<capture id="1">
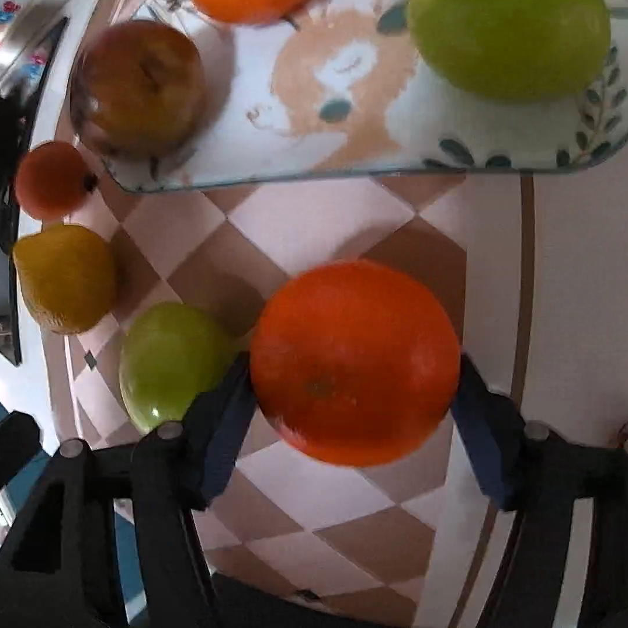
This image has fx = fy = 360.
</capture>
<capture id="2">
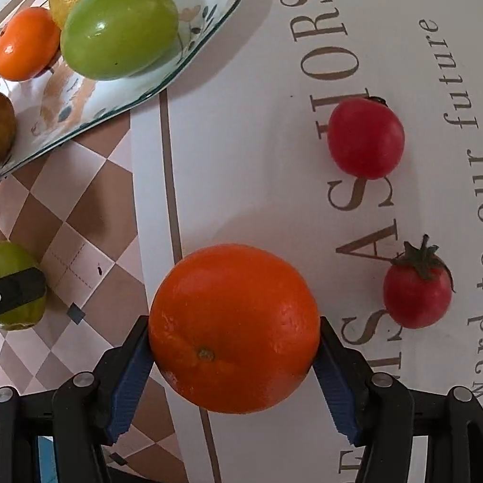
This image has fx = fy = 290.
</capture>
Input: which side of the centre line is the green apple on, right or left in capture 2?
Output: Left.
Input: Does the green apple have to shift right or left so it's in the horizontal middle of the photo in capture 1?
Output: Right.
